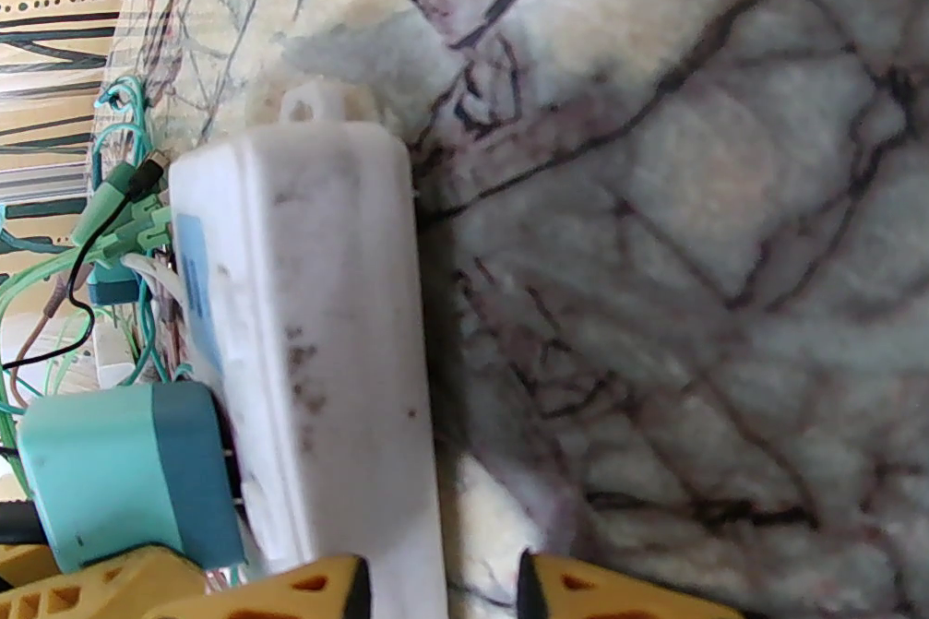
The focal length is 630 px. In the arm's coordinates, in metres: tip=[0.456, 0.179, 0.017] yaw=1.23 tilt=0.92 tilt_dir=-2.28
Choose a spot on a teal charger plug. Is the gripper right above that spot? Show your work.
Teal charger plug: pixel (126, 468)
Going straight down, the gripper lands at: (529, 498)
Gap right in the image ~ -0.056 m
Gap up in the image ~ -0.004 m
Image right, in the arm's axes = (cos(yaw), sin(yaw)) = (cos(1.23), sin(1.23)) = (0.334, 0.942)
Image up, in the arm's axes = (-sin(yaw), cos(yaw)) = (-0.942, 0.334)
Move = gap right * image right + gap up * image up = -0.056 * (0.334, 0.942) + (-0.004) * (-0.942, 0.334) = (-0.015, -0.054) m
New position = tip + move = (0.456, 0.179) + (-0.015, -0.054) = (0.441, 0.125) m
Distance to move = sqrt((-0.015)**2 + (-0.054)**2) = 0.056 m
Lined up (within 0.02 m)? 0.056 >= 0.02, so no
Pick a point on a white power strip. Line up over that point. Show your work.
White power strip: pixel (294, 228)
Going straight down, the gripper lands at: (529, 498)
Gap right in the image ~ -0.022 m
Gap up in the image ~ 0.048 m
Image right, in the arm's axes = (cos(yaw), sin(yaw)) = (cos(1.23), sin(1.23)) = (0.334, 0.942)
Image up, in the arm's axes = (-sin(yaw), cos(yaw)) = (-0.942, 0.334)
Move = gap right * image right + gap up * image up = -0.022 * (0.334, 0.942) + 0.048 * (-0.942, 0.334) = (-0.053, -0.005) m
New position = tip + move = (0.456, 0.179) + (-0.053, -0.005) = (0.403, 0.174) m
Distance to move = sqrt((-0.053)**2 + (-0.005)**2) = 0.053 m
Lined up already (within 0.02 m)? 0.053 >= 0.02, so no
